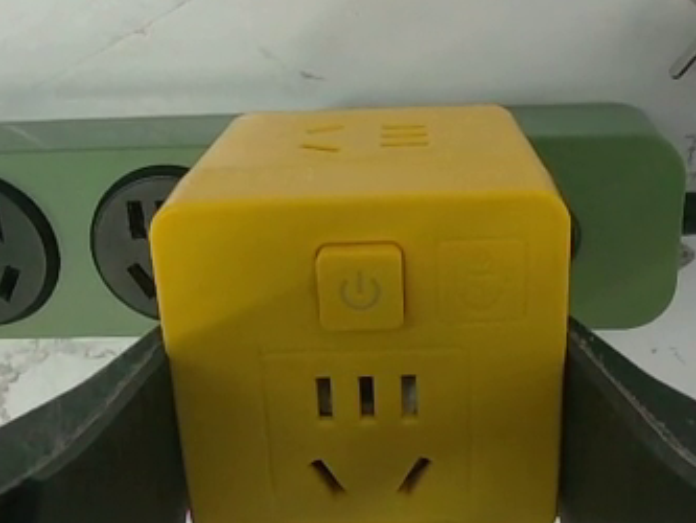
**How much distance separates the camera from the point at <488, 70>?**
Somewhere near 190 mm.

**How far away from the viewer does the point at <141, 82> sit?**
Close to 198 mm.

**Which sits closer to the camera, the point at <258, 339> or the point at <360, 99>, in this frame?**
The closer one is the point at <258, 339>.

